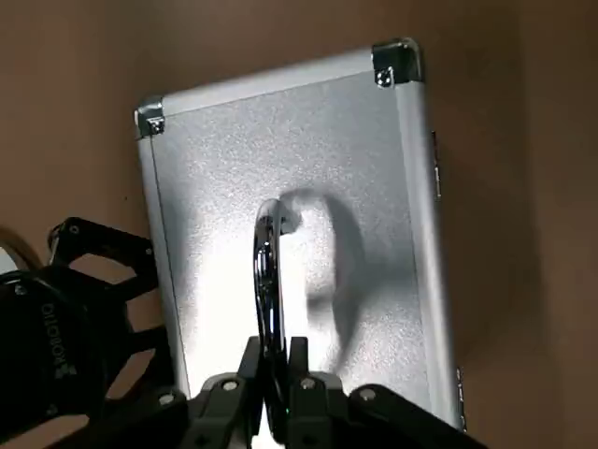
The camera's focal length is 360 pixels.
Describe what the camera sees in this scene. A silver case with metal corner pieces lies on a brown surface, and black gripper fingers are closed around its shiny handle. Another black robotic gripper is partly visible at the left edge.
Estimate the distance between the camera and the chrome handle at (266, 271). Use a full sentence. Looking through the camera, the chrome handle at (266, 271) is about 5.4 inches away.
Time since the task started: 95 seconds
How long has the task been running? 95 seconds
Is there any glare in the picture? Yes, a bright patch in the lower middle.
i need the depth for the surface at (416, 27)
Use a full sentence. The distance between the lens and the surface at (416, 27) is 11.8 inches.
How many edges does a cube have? 12
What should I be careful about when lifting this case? Grip the handle firmly and lift slowly.
